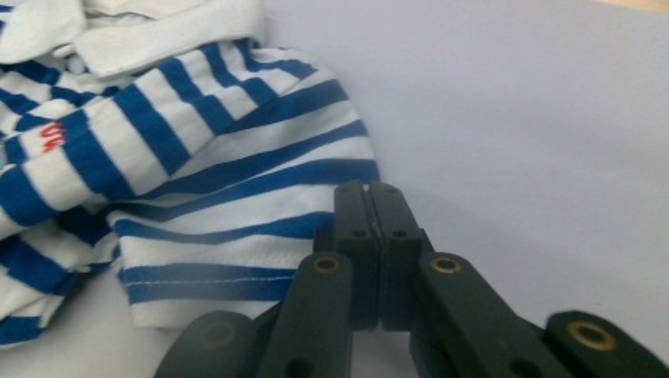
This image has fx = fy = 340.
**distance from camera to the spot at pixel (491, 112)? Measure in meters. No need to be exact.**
Depth: 0.13 m.

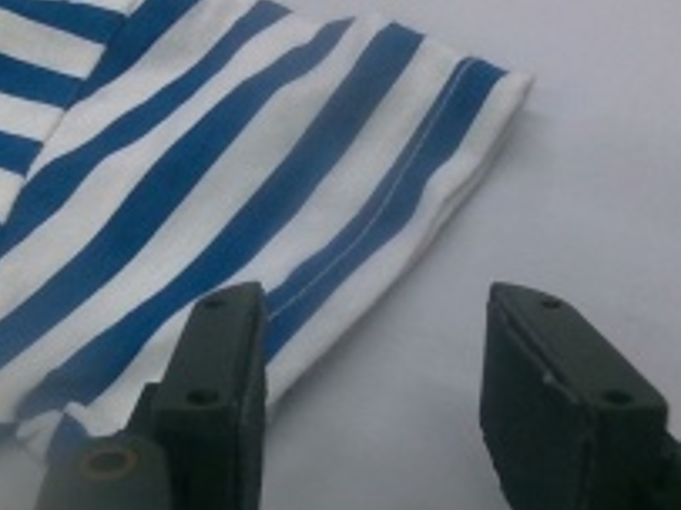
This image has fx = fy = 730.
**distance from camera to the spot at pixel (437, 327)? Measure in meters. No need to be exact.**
Depth: 0.13 m.

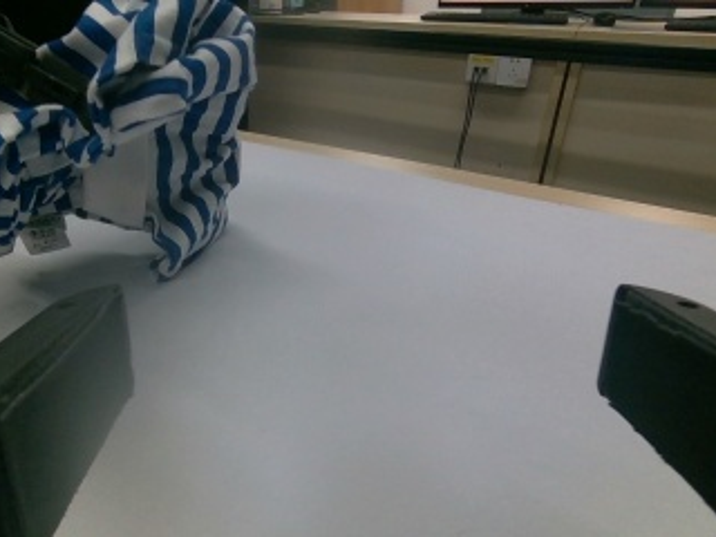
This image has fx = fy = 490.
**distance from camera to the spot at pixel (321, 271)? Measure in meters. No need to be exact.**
Depth: 0.30 m.

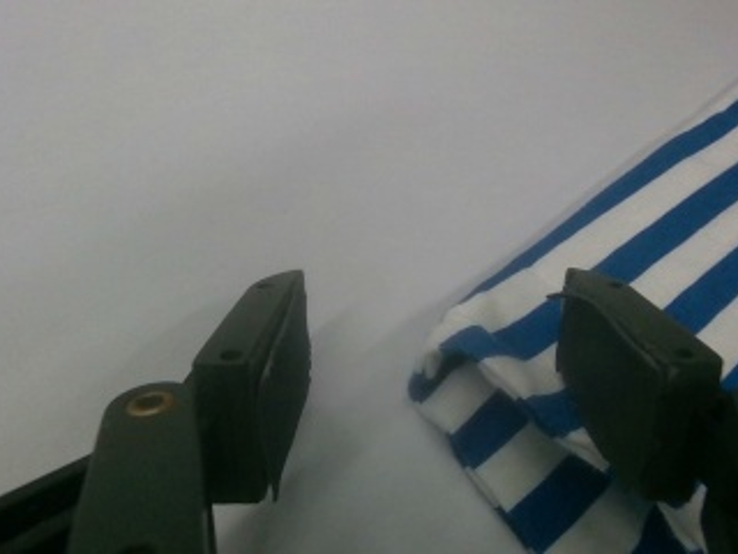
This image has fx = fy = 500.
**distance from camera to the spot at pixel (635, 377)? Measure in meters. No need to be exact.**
Depth: 0.07 m.

